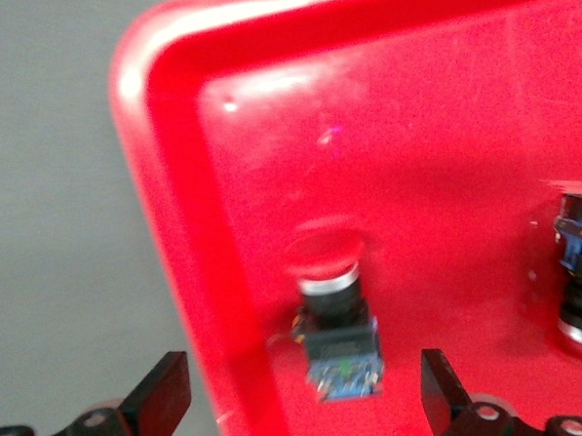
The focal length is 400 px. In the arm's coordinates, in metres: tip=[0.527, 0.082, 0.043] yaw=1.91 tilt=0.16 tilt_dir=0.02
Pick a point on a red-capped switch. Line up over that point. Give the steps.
Red-capped switch: at (334, 329)
Where the gripper would land: (311, 350)
Offset right in the picture ≈ 0.011 m
Offset up in the picture ≈ 0.011 m
Picture right, in the arm's axes = (cos(yaw), sin(yaw)) = (cos(1.91), sin(1.91)) = (-0.333, 0.943)
Picture up, in the arm's axes = (-sin(yaw), cos(yaw)) = (-0.943, -0.333)
Move = offset right × picture right + offset up × picture up = 0.011 × (-0.333, 0.943) + 0.011 × (-0.943, -0.333) = (-0.014, 0.007) m
Goal = tip + move = (0.527, 0.082) + (-0.014, 0.007) = (0.513, 0.089) m
Length of the move = √((-0.014)² + 0.007²) = 0.016 m
Lined up already (within 0.02 m)? 0.016 < 0.02, so yes
